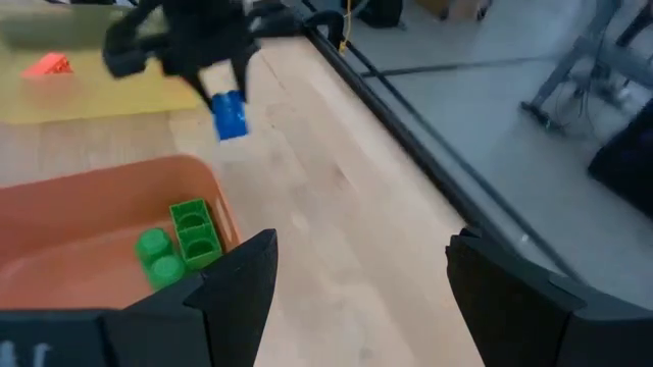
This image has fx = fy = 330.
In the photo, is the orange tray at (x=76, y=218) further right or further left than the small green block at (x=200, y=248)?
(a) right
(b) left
b
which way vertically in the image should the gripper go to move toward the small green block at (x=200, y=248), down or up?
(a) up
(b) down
b
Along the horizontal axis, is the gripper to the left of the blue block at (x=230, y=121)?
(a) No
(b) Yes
a
